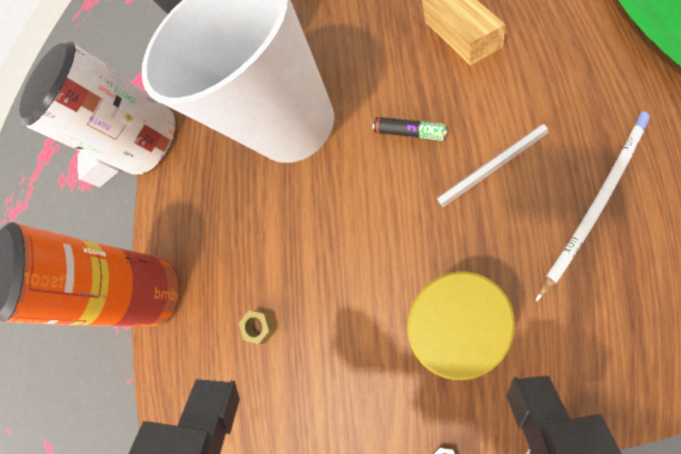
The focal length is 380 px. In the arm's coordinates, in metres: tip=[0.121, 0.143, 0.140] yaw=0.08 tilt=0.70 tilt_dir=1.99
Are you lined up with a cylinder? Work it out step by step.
Cylinder: pixel (461, 325)
Spot straight below the gripper: (405, 364)
Offset right in the picture ~ 0.031 m
Offset up in the picture ~ 0.024 m
Picture right, in the arm's axes = (cos(yaw), sin(yaw)) = (cos(0.08), sin(0.08)) = (0.997, 0.080)
Picture up, in the arm's axes = (-sin(yaw), cos(yaw)) = (-0.080, 0.997)
Move = offset right * picture right + offset up * picture up = 0.031 * (0.997, 0.080) + 0.024 * (-0.080, 0.997) = (0.029, 0.026) m
Goal = tip + move = (0.121, 0.143) + (0.029, 0.026) = (0.150, 0.169) m
Distance to move = sqrt(0.029**2 + 0.026**2) = 0.039 m
Lined up (within 0.02 m)? 0.039 >= 0.02, so no
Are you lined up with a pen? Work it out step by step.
Pen: pixel (596, 206)
Spot straight below the gripper: (405, 364)
Offset right in the picture ~ 0.116 m
Offset up in the picture ~ 0.086 m
Picture right, in the arm's axes = (cos(yaw), sin(yaw)) = (cos(0.08), sin(0.08)) = (0.997, 0.080)
Picture up, in the arm's axes = (-sin(yaw), cos(yaw)) = (-0.080, 0.997)
Move = offset right * picture right + offset up * picture up = 0.116 * (0.997, 0.080) + 0.086 * (-0.080, 0.997) = (0.109, 0.095) m
Goal = tip + move = (0.121, 0.143) + (0.109, 0.095) = (0.230, 0.238) m
Distance to move = sqrt(0.109**2 + 0.095**2) = 0.145 m
Lined up (within 0.02 m)? 0.145 >= 0.02, so no
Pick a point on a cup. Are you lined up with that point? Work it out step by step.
Cup: pixel (258, 93)
Spot straight below the gripper: (405, 364)
Offset right in the picture ~ -0.051 m
Offset up in the picture ~ 0.125 m
Picture right, in the arm's axes = (cos(yaw), sin(yaw)) = (cos(0.08), sin(0.08)) = (0.997, 0.080)
Picture up, in the arm's axes = (-sin(yaw), cos(yaw)) = (-0.080, 0.997)
Move = offset right * picture right + offset up * picture up = -0.051 * (0.997, 0.080) + 0.125 * (-0.080, 0.997) = (-0.061, 0.121) m
Goal = tip + move = (0.121, 0.143) + (-0.061, 0.121) = (0.060, 0.264) m
Distance to move = sqrt((-0.061)**2 + 0.121**2) = 0.136 m
Lined up (within 0.02 m)? 0.136 >= 0.02, so no
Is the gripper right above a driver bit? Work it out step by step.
Driver bit: pixel (492, 165)
Spot straight below the gripper: (405, 364)
Offset right in the picture ~ 0.055 m
Offset up in the picture ~ 0.113 m
Picture right, in the arm's axes = (cos(yaw), sin(yaw)) = (cos(0.08), sin(0.08)) = (0.997, 0.080)
Picture up, in the arm's axes = (-sin(yaw), cos(yaw)) = (-0.080, 0.997)
Move = offset right * picture right + offset up * picture up = 0.055 * (0.997, 0.080) + 0.113 * (-0.080, 0.997) = (0.046, 0.117) m
Goal = tip + move = (0.121, 0.143) + (0.046, 0.117) = (0.167, 0.260) m
Distance to move = sqrt(0.046**2 + 0.117**2) = 0.126 m
Lined up (within 0.02 m)? 0.126 >= 0.02, so no
